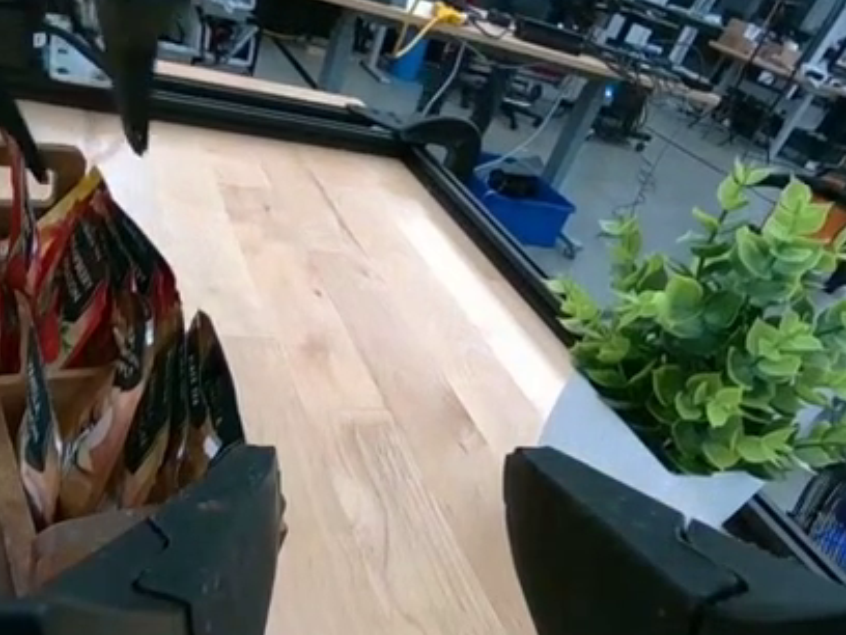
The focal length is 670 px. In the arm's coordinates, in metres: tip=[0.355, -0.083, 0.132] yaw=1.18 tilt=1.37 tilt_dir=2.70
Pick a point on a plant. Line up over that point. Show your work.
Plant: pixel (712, 351)
Where the gripper would land: below the image
Error right in the image ≈ 0.135 m
Error up in the image ≈ 0.115 m
Image right, in the arm's axes = (cos(yaw), sin(yaw)) = (cos(1.18), sin(1.18)) = (0.381, 0.925)
Image up, in the arm's axes = (-sin(yaw), cos(yaw)) = (-0.925, 0.381)
Move = error right × image right + error up × image up = 0.135 × (0.381, 0.925) + 0.115 × (-0.925, 0.381) = (-0.055, 0.169) m
Goal = tip + move = (0.355, -0.083) + (-0.055, 0.169) = (0.300, 0.086) m
Length of the move = √((-0.055)² + 0.169²) = 0.178 m
Lined up to begin with (within 0.02 m)? 0.178 ≥ 0.02, so no
